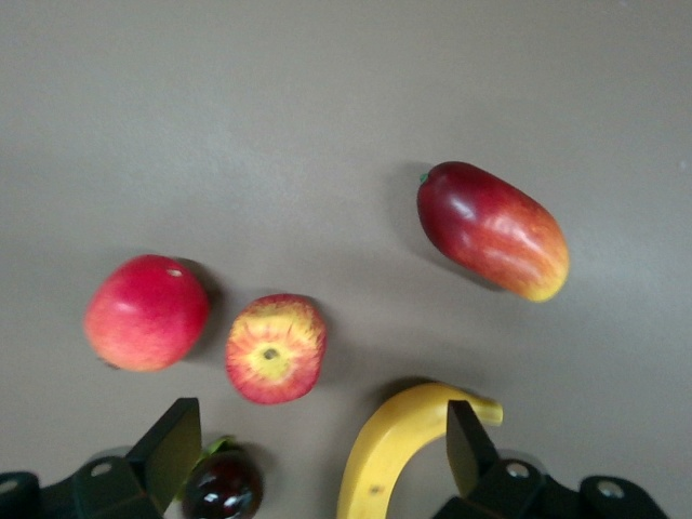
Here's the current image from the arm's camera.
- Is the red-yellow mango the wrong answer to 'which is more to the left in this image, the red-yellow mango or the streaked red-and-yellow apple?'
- yes
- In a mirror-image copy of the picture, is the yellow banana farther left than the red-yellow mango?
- no
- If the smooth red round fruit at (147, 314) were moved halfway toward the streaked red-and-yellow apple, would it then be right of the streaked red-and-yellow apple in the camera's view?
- no
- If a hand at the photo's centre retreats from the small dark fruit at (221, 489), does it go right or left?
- right
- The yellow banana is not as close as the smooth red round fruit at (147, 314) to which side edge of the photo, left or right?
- left
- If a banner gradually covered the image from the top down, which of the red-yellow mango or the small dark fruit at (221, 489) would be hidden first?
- the red-yellow mango
